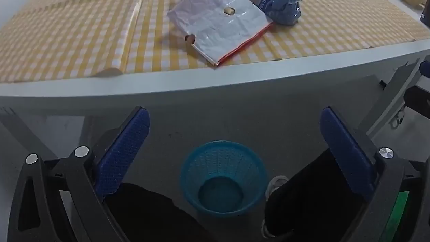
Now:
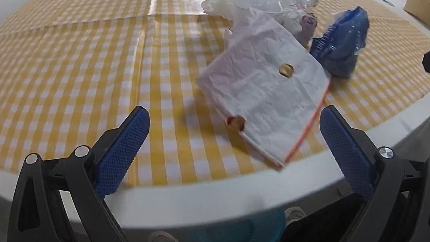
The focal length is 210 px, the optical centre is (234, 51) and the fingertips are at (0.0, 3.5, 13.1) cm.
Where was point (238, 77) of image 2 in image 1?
[194, 13]
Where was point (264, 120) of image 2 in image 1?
[209, 38]
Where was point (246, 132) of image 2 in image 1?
[195, 44]
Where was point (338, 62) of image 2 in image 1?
[279, 12]
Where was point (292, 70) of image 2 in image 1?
[234, 11]
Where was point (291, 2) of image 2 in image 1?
out of view
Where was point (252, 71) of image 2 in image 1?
[204, 10]
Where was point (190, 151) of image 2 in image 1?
[160, 56]
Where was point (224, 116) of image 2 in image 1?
[183, 35]
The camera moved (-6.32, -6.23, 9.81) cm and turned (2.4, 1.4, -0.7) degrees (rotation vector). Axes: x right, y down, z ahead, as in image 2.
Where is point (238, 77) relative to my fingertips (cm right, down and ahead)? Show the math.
In image 1: (194, 13)
Lens distortion: small
Corrected for the turn = (194, 13) rotated by (-2.4, -1.4, 0.7) degrees = (189, 21)
Disparity in y = 21 - 77 = -56 px
Pixels from centre = 21 - 51 = -30 px
Depth = (focal length × move down - pixels from centre × move ahead) / disparity = (210 × (-6.23) - (-30) × 9.81) / (-56) = (-1308.3 - (-294.3)) / (-56) = -1014 / (-56) = 18.1 cm
Right of the camera = (x - centre x) × depth / focal length = (238 - 234) × 18.1 / 210 = 0.3 cm
Down from the camera = (y - centre y) × depth / focal length = (77 - 51) × 18.1 / 210 = 2.2 cm
From the fingertips = (right, down, depth) - fingertips = (0.3, 2.2, 18.1) - (0.0, 3.5, 13.1) = (0.3, -1.3, 5.0) cm
Between the fingers? no
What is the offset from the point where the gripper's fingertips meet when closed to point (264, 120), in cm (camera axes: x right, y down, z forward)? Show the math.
In image 1: (209, 38)
Lens distortion: small
Corrected for the turn = (209, 38) rotated by (-2.4, -1.4, 0.7) degrees = (204, 46)
Disparity in y = 46 - 120 = -74 px
Pixels from centre = 46 - 51 = -5 px
Depth = (focal length × move down - pixels from centre × move ahead) / disparity = (210 × (-6.23) - (-5) × 9.81) / (-74) = (-1308.3 - (-49.05)) / (-74) = -1259.25 / (-74) = 17.0 cm
Right of the camera ≈ 2.5 cm
Down from the camera ≈ 5.9 cm
From the fingertips = (right, down, depth) - fingertips = (2.5, 5.9, 17.0) - (0.0, 3.5, 13.1) = (2.5, 2.4, 3.9) cm
Between the fingers? no
